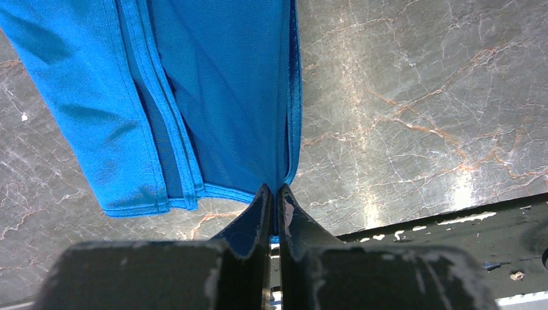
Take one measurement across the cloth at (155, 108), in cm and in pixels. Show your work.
Physical size: about 15.9 cm
Opposite edges: (49, 108), (300, 108)
Size in pixels = 300 - 49 = 251 px
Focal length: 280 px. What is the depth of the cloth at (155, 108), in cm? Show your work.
Depth = focal length * physical size / size in pixels = 280 * 15.9 / 251 = 17.7 cm
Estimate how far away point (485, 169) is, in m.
0.208
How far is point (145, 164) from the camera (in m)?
0.194
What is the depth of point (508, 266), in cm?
25.3
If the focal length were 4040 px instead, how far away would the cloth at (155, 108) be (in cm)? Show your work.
Depth = focal length * physical size / size in pixels = 4040 * 15.9 / 251 = 255.9 cm
